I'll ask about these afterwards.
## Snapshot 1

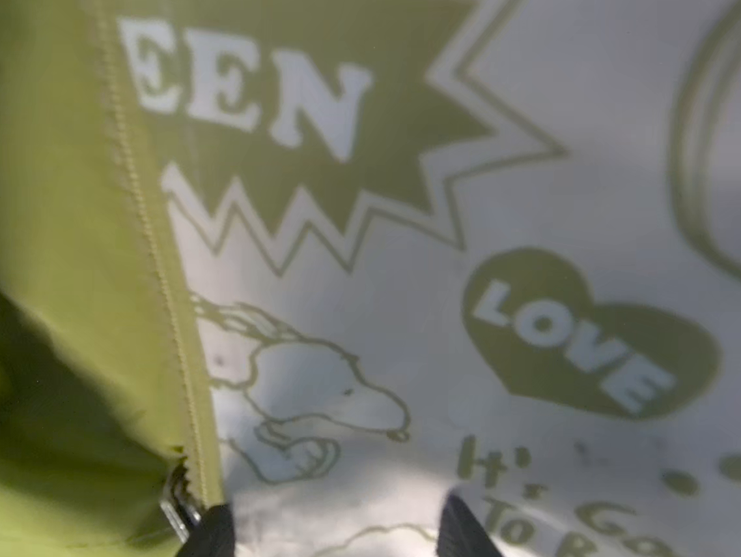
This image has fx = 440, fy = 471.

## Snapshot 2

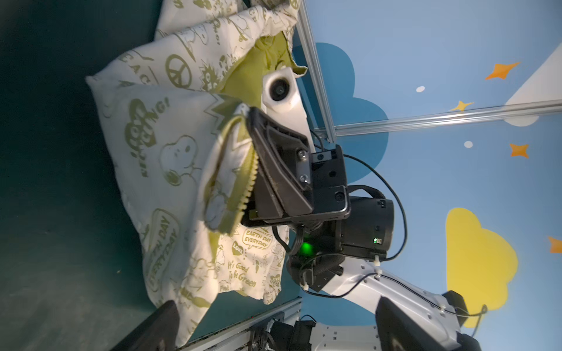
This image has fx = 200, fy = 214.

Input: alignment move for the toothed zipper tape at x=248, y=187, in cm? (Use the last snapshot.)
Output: Left 1.4 cm, then up 4.3 cm
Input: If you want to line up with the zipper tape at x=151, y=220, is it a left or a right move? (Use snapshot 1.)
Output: Left
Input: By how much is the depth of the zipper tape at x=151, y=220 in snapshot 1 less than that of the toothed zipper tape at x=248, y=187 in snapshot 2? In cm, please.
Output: 3.9 cm
